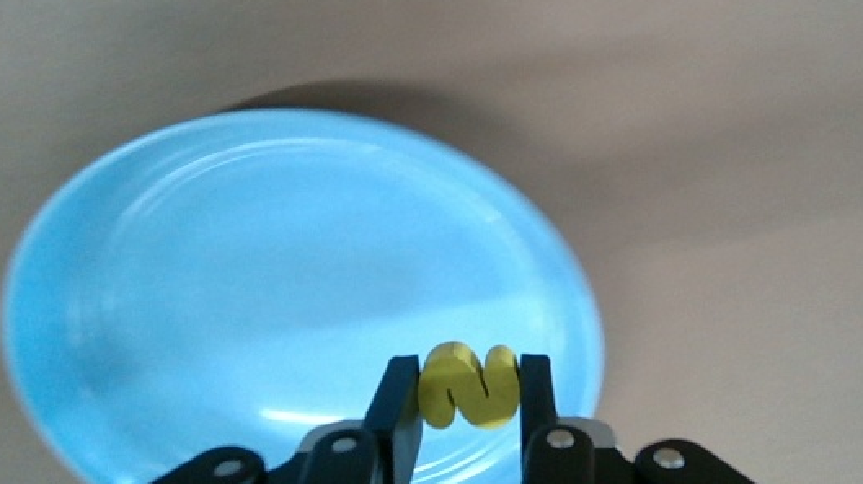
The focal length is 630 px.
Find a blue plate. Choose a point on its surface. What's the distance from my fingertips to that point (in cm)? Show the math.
Where the fingertips would meet: pixel (469, 390), depth ≈ 16.4 cm
Blue plate: pixel (219, 287), depth ≈ 22.3 cm
Forward = object depth - fingertip depth = 22.3 - 16.4 = 5.9 cm
Right of the fingertips ≈ -9.2 cm
Down from the fingertips ≈ -1.4 cm
Straight-line distance = √(forward² + right² + down²) = √(5.9² + (-9.2)² + (-1.4)²) = 11.0 cm
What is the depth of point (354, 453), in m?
0.11
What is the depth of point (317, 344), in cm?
23.6
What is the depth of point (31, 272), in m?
0.20
